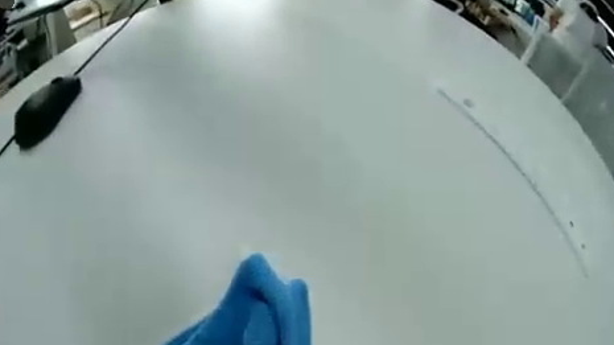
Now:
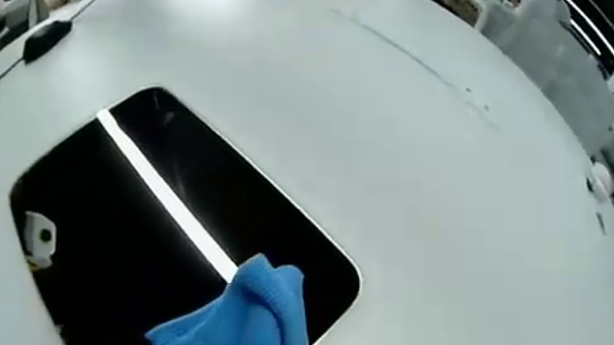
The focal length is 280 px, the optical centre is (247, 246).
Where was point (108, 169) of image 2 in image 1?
out of view
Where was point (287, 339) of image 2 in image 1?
moved
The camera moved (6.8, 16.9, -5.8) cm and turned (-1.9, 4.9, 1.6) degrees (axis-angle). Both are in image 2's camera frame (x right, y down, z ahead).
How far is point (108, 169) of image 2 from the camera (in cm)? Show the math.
Same point in image 1: out of view, so can't triangulate
Estimated depth ~ 16.9 cm
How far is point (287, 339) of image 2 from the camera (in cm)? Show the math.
Same point in image 1: it moved, so can't triangulate
Estimated depth ~ 11.3 cm
